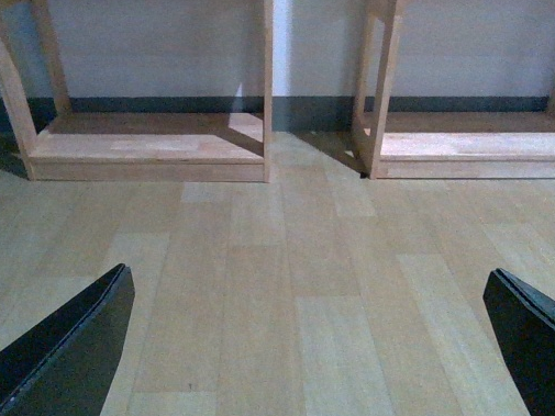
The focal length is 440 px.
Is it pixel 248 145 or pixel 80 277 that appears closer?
pixel 80 277

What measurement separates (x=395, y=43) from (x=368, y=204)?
369mm

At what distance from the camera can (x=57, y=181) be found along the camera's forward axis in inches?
43.06

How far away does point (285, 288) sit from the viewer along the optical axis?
32.09 inches

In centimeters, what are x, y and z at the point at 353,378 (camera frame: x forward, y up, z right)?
(66.0, -25.2, 11.2)

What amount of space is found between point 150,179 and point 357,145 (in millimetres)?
591

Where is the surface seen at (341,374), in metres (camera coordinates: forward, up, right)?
(0.663, -0.249, 0.095)

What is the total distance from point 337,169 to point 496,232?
415 millimetres

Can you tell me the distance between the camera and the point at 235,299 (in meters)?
0.790

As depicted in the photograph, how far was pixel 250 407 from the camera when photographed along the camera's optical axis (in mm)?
616

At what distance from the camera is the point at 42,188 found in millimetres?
1069

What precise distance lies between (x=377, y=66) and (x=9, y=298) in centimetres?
104.4

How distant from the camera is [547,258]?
0.906 metres

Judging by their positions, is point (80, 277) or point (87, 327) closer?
point (87, 327)

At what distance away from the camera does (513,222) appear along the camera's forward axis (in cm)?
100.9

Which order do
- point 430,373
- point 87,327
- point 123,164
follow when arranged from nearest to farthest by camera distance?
1. point 87,327
2. point 430,373
3. point 123,164

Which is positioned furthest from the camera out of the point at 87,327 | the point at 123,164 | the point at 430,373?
the point at 123,164

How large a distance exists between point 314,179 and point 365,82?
1.086 feet

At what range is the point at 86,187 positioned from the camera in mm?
1079

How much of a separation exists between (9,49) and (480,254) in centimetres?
111.2

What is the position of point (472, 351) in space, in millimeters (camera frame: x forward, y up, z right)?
(707, -228, 309)

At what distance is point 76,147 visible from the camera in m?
1.104

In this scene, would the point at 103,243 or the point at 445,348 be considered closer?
the point at 445,348
